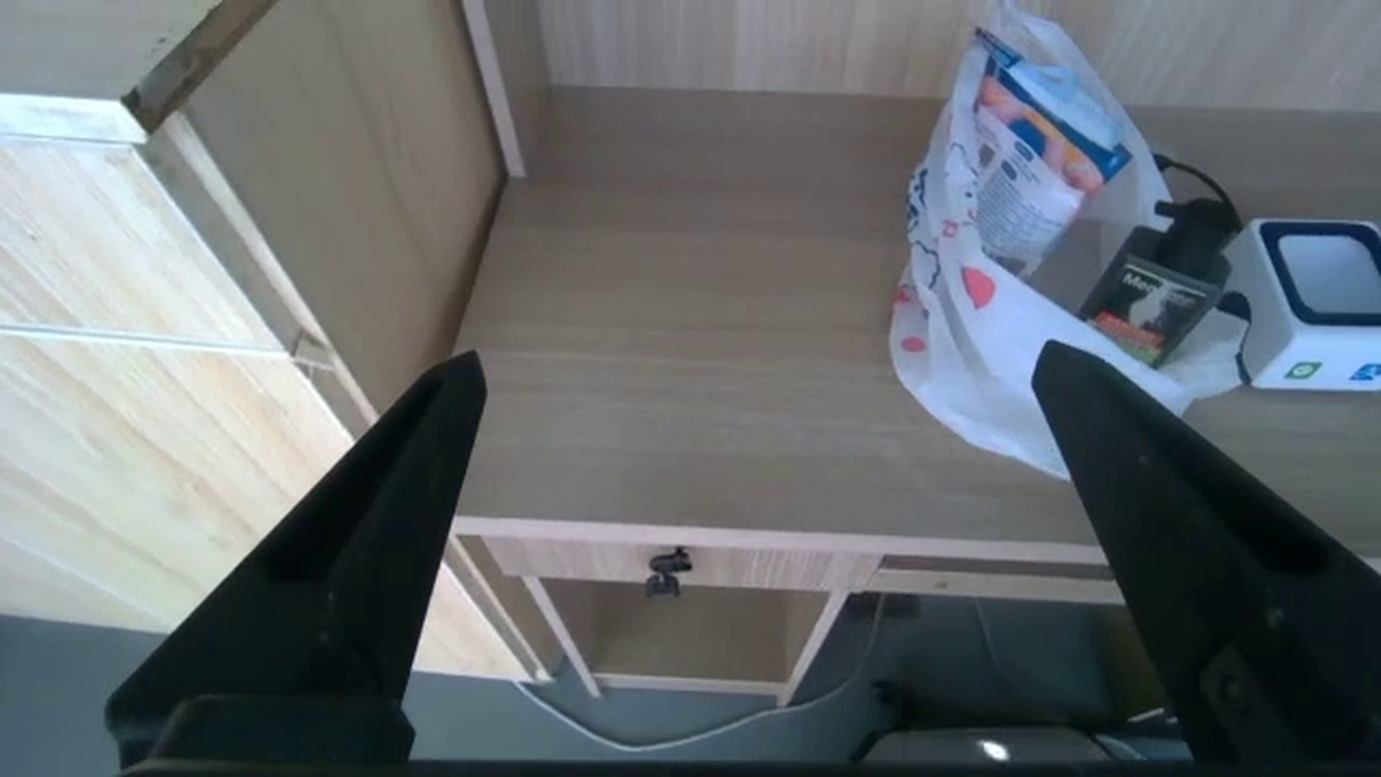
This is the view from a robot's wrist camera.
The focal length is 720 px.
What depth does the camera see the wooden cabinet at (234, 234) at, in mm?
327 millimeters or so.
